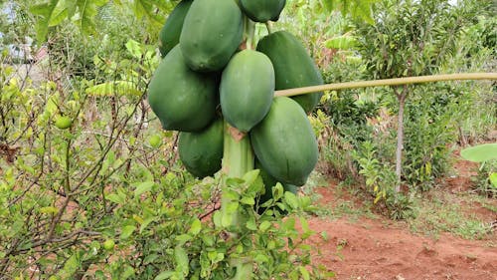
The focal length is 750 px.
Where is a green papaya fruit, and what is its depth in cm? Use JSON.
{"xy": [285, 142], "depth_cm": 186.4}
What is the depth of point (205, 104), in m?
1.932
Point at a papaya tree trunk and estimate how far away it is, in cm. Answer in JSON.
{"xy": [237, 168], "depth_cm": 191.4}
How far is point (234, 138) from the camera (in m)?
1.931
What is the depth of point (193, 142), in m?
2.009
